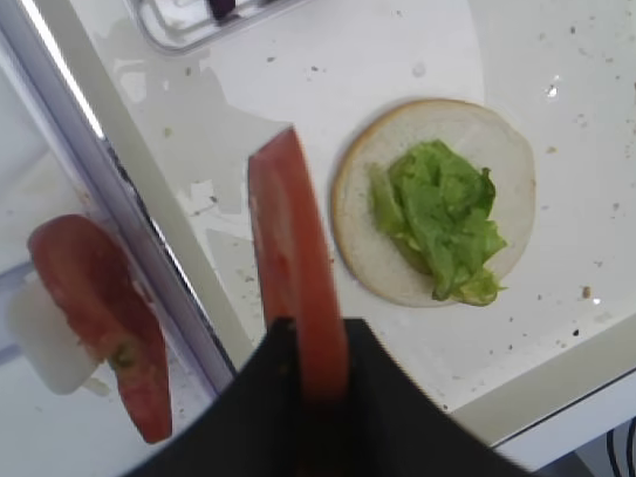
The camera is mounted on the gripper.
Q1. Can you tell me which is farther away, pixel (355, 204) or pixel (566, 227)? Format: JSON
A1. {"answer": "pixel (566, 227)"}

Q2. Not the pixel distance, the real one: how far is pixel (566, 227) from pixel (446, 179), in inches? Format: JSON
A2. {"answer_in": 3.4}

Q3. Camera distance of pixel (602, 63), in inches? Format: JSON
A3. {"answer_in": 10.4}

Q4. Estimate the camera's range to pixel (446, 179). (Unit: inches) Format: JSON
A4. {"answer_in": 9.4}

